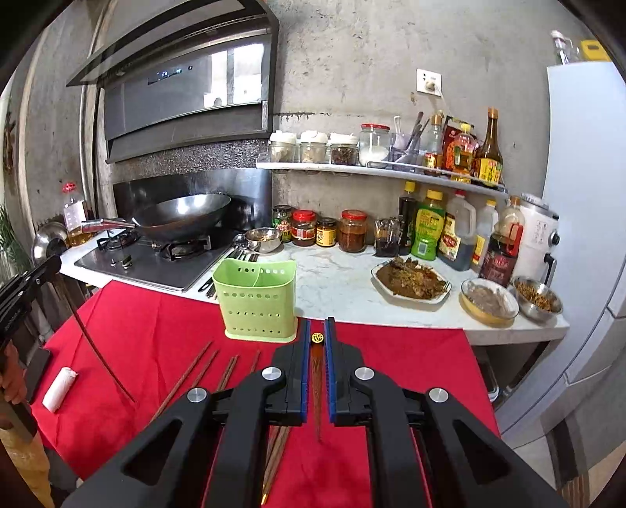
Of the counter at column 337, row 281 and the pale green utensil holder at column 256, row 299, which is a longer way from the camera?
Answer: The counter
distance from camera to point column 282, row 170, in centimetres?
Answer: ~79.6 cm
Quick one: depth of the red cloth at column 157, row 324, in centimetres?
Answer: ~44.5 cm
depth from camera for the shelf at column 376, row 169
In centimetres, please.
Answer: ~62.6 cm
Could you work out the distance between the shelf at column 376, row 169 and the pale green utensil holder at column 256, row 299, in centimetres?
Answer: ~48.3 cm
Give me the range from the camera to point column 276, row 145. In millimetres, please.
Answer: ~661 mm
